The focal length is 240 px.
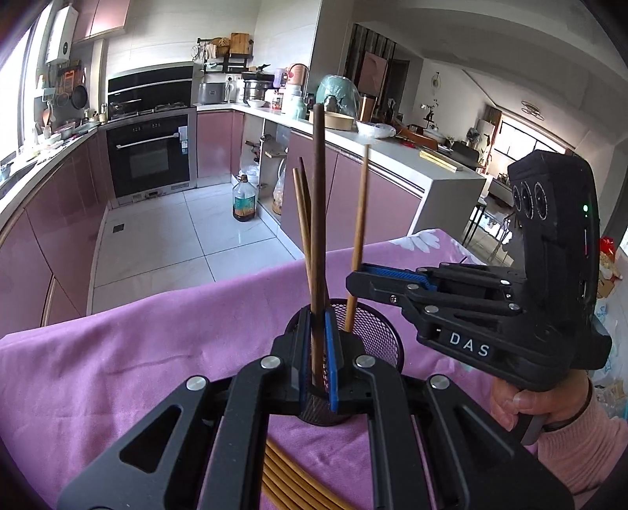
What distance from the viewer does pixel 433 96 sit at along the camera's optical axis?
3.561 m

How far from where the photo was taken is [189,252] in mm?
1360

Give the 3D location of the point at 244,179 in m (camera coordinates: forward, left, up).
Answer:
(1.553, 0.485, 0.501)

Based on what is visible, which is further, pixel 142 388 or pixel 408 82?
pixel 408 82

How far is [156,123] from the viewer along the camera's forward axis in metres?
1.427

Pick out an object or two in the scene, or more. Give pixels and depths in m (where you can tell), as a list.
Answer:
- black wire-mesh cup [378, 334]
- purple-cloth-covered counter [137, 353]: 0.192 m
- dark brown wooden chopstick [318, 219]: 0.111 m

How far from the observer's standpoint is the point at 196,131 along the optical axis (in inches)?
66.51

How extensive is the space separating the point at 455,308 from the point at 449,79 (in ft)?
18.205

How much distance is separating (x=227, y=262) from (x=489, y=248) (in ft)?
10.573

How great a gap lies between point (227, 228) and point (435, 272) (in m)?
1.631

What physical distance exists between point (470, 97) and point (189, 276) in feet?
20.978

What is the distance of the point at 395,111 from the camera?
90.95 inches

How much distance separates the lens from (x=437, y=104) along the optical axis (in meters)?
3.703

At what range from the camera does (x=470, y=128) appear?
14.681 ft

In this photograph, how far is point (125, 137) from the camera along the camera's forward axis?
4.324 feet

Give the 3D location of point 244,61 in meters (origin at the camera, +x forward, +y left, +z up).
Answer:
(1.861, 0.746, 2.016)

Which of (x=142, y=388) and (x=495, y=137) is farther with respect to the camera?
(x=495, y=137)

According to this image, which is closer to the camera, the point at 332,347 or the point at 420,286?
the point at 332,347
